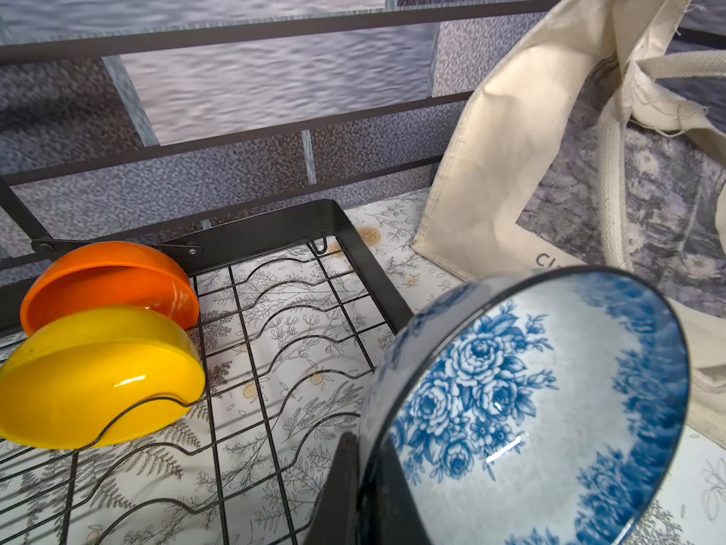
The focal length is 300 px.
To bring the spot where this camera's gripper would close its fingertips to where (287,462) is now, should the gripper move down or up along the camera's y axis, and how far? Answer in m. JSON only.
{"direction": "down", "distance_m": 0.083}

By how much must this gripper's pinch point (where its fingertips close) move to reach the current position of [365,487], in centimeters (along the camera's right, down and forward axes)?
(0.1, -0.4, -2.5)

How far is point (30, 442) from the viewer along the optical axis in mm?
191

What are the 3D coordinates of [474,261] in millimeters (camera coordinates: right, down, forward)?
(118, -11, 324)

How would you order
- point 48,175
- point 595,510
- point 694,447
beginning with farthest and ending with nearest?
1. point 48,175
2. point 694,447
3. point 595,510

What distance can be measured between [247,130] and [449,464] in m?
0.364

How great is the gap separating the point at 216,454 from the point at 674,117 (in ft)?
1.449

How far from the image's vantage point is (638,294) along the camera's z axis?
9.7 centimetres

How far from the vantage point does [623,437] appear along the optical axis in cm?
12.0

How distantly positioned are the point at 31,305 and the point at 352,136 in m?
0.355

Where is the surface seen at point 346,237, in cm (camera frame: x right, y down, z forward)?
(-1.7, -3.5, 33.2)

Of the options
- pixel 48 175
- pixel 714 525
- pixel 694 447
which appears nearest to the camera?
pixel 714 525

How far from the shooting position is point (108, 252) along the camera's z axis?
22.0 cm

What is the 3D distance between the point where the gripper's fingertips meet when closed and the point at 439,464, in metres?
0.045

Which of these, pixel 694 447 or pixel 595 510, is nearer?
pixel 595 510

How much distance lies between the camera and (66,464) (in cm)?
23.1

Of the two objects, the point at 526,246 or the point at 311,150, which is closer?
the point at 526,246

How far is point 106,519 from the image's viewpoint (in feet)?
0.686

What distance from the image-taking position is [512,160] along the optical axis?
0.265 meters

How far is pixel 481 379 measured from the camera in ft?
0.416

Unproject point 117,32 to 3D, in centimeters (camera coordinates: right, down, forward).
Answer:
(-21.1, -19.3, 26.1)

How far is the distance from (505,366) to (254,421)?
0.678ft

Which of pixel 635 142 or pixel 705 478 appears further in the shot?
pixel 635 142

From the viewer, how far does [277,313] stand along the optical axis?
0.943 feet

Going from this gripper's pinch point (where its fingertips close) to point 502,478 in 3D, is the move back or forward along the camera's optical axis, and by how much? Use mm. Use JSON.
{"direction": "forward", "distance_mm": 32}

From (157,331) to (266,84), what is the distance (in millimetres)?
269

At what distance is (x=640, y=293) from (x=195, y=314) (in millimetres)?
292
